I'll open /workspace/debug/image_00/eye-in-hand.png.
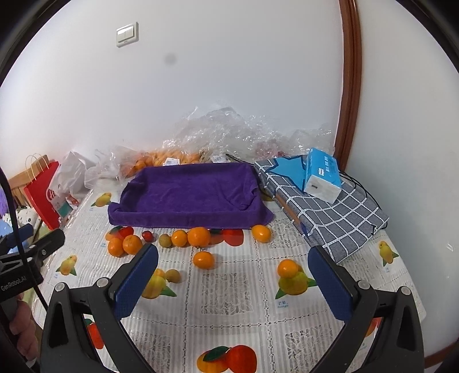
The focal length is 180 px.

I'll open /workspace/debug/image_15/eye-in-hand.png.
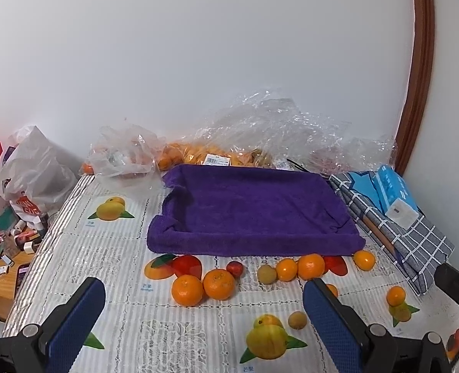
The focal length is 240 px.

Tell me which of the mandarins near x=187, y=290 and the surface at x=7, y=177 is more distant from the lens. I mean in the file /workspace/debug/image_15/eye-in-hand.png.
the surface at x=7, y=177
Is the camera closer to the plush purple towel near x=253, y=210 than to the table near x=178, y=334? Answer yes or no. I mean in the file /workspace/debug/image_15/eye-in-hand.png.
no
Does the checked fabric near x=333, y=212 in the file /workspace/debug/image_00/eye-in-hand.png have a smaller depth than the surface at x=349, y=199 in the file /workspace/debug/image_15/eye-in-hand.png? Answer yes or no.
yes
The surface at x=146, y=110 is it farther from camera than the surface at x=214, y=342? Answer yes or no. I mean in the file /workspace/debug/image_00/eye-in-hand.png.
yes
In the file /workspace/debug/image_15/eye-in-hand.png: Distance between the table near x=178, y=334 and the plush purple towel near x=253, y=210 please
10.6 inches
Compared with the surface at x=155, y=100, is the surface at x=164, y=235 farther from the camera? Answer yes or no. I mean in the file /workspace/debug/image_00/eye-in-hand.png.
no
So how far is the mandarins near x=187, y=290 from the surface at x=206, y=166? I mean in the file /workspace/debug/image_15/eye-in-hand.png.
11.5 inches
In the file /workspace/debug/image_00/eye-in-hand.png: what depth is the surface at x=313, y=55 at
16.9 inches
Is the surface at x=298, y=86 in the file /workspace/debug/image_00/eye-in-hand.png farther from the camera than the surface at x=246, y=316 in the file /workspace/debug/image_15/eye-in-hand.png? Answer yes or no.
yes
